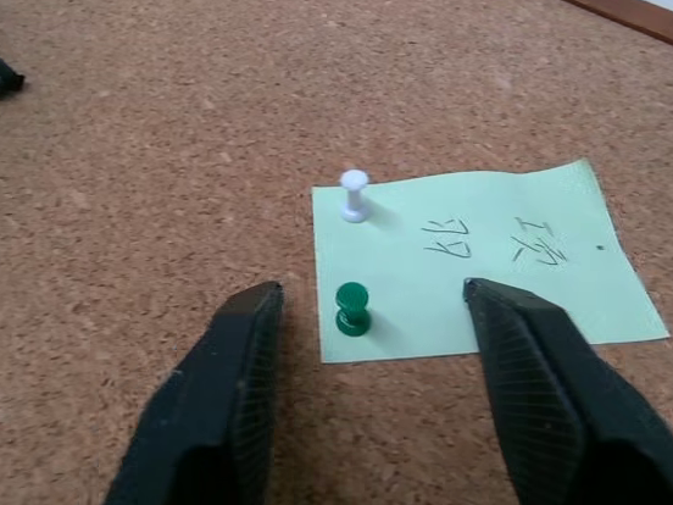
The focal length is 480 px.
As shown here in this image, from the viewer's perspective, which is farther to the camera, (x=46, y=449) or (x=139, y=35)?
(x=139, y=35)

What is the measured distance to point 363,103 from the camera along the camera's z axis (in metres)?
0.152

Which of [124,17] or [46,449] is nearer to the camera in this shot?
[46,449]

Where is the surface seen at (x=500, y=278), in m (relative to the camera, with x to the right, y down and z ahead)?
(0.039, 0.006, 0.114)

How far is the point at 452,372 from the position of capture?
0.101 meters

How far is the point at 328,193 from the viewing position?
130 millimetres

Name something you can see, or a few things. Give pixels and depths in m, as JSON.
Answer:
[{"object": "white pushpin", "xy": [355, 195], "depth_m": 0.119}, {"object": "green pushpin", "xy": [352, 306], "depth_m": 0.098}]

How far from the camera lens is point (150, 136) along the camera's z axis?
143 millimetres

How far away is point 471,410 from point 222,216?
0.248 feet

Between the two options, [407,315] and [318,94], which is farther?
[318,94]

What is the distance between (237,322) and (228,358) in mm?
10

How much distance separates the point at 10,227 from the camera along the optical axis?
0.123 meters

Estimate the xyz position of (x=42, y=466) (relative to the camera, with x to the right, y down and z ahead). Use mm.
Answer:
(-56, 41, 89)

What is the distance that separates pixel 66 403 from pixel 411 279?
79 mm

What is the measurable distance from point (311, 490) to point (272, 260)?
2.06 inches

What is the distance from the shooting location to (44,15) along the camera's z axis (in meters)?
0.184

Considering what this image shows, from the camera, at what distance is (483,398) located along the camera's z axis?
0.322 ft

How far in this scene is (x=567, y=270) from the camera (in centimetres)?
11.6
